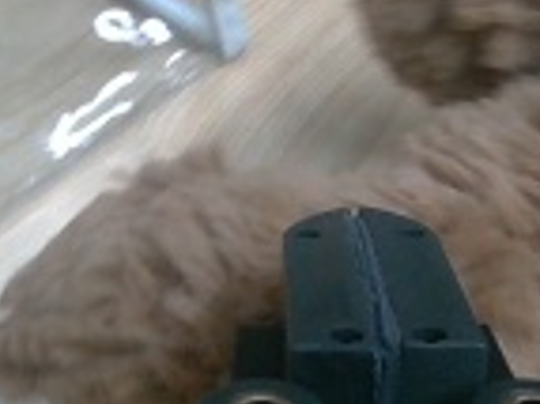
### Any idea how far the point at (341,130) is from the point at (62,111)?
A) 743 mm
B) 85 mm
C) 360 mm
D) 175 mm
B

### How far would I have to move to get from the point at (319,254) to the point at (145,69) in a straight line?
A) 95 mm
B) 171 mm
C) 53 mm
B

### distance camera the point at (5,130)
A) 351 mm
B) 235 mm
B

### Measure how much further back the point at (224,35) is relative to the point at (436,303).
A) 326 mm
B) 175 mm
B

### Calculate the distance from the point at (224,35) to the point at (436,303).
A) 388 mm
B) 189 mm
B

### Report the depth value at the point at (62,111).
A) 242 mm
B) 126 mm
A

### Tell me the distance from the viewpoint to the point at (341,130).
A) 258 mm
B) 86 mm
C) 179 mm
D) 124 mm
A

